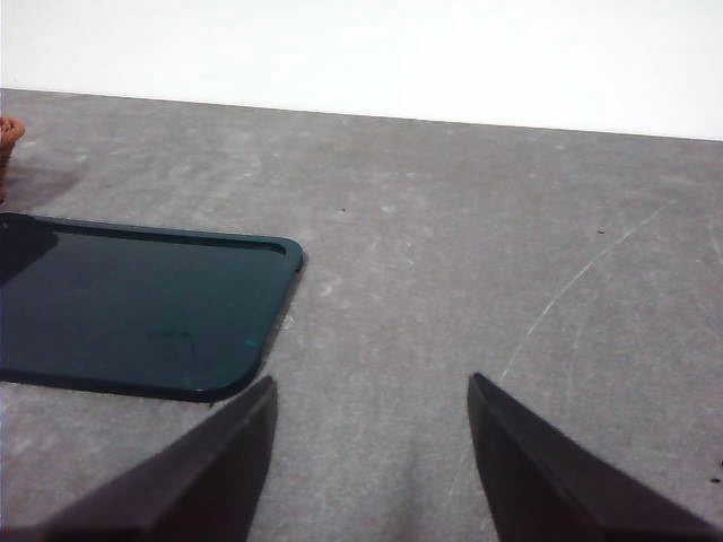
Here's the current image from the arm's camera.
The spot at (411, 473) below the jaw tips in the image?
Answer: yes
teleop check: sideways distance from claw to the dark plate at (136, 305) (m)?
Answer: left 0.151 meters
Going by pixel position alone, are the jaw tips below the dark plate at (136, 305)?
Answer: yes
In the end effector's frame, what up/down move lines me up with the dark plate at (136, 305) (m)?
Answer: down 0.068 meters
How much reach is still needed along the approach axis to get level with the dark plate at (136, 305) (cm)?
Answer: approximately 19.4 centimeters
